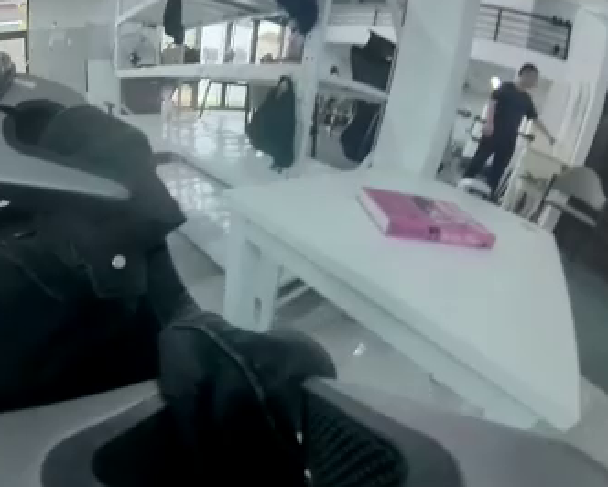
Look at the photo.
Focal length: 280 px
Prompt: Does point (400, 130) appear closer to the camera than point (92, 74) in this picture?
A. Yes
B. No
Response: A

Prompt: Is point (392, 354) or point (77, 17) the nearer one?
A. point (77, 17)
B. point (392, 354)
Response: B

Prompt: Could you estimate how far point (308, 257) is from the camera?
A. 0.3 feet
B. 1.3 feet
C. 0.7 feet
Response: B

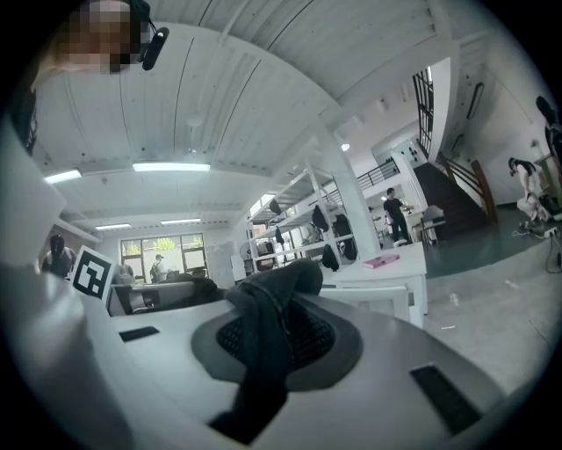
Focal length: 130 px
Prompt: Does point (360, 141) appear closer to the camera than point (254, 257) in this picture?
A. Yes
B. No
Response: B

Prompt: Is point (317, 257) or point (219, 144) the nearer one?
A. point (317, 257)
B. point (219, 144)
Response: B

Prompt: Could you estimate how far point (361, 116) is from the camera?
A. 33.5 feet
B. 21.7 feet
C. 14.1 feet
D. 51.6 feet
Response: C

